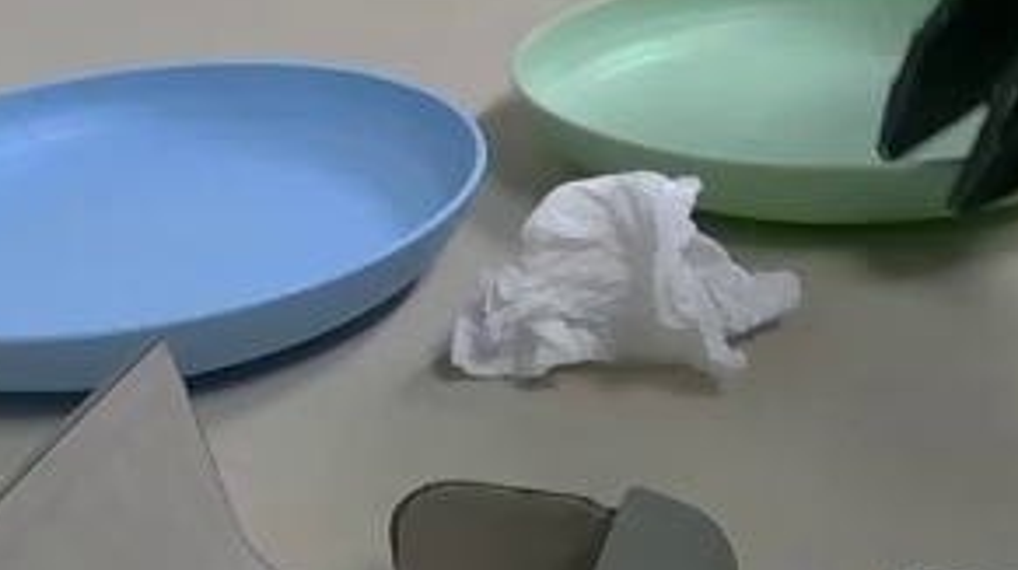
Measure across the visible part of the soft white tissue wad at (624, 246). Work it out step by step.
Real span: about 3.9 cm
Opposite edges: (623, 176), (626, 361)
Span in pixels = sqrt((626 - 623)^2 + (361 - 176)^2) = 185 px
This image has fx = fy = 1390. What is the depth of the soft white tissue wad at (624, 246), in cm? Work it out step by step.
Depth = focal length * real span / span in pixels = 1390 * 3.9 / 185 = 29.3 cm
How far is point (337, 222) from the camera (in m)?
0.36
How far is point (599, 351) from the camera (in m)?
0.30
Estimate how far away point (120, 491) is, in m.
0.20
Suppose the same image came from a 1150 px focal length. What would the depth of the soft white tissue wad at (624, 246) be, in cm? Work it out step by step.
Depth = focal length * real span / span in pixels = 1150 * 3.9 / 185 = 24.2 cm
